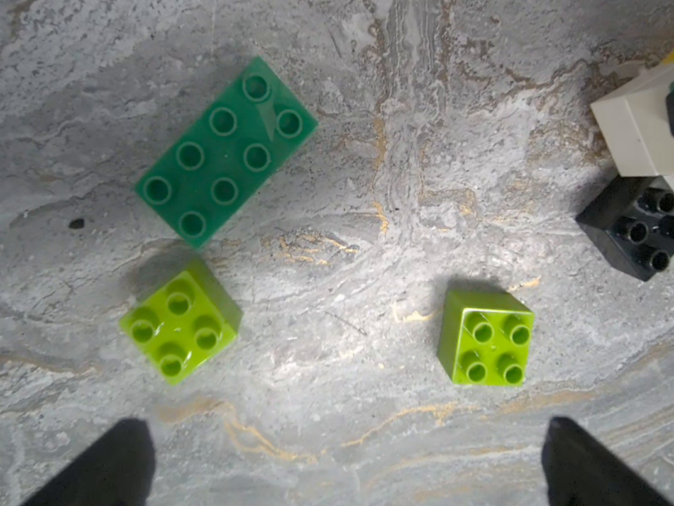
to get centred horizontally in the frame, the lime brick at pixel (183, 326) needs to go right.
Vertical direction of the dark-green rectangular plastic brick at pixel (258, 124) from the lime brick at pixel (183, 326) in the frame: up
